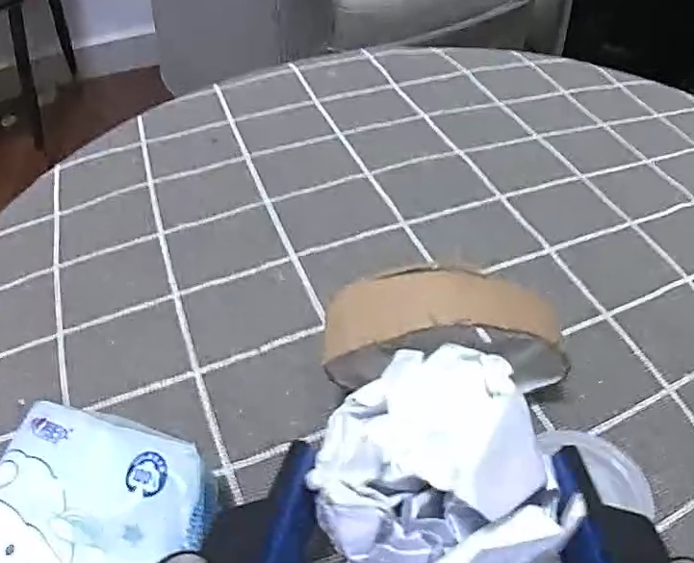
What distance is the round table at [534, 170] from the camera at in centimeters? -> 23.0 cm
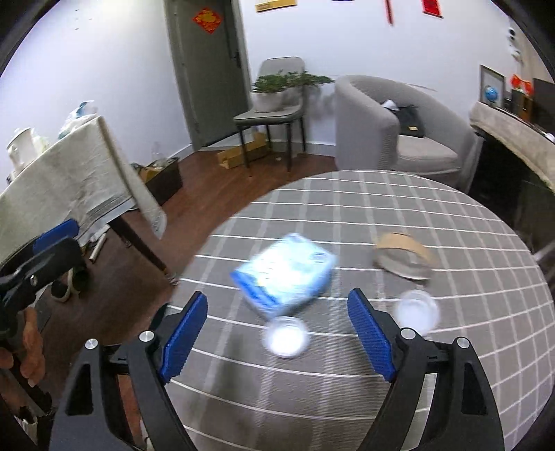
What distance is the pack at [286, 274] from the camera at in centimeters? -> 17.1 cm
